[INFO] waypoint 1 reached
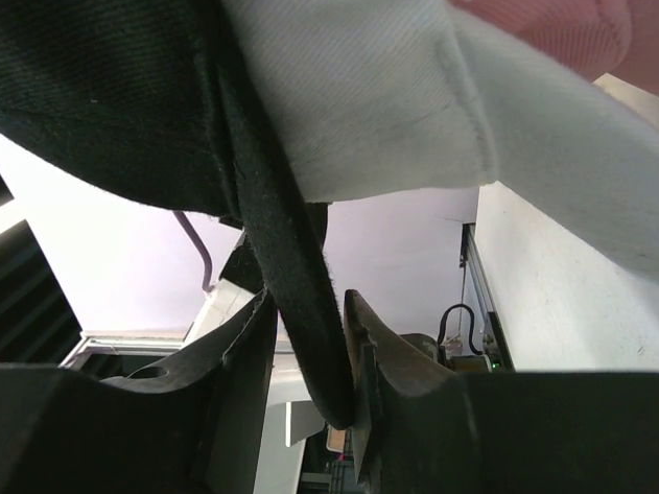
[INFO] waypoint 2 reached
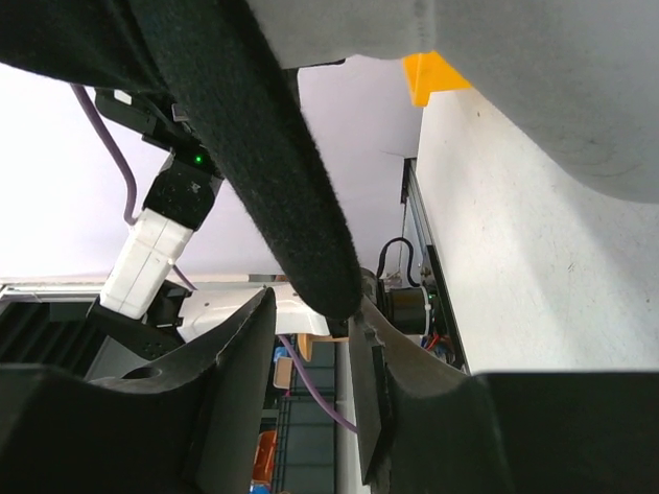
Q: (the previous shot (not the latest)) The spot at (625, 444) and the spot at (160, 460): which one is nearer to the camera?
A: the spot at (625, 444)
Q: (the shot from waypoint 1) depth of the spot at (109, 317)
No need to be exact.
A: ~101 centimetres
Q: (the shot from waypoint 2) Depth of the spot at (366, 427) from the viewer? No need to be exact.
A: ~8 centimetres
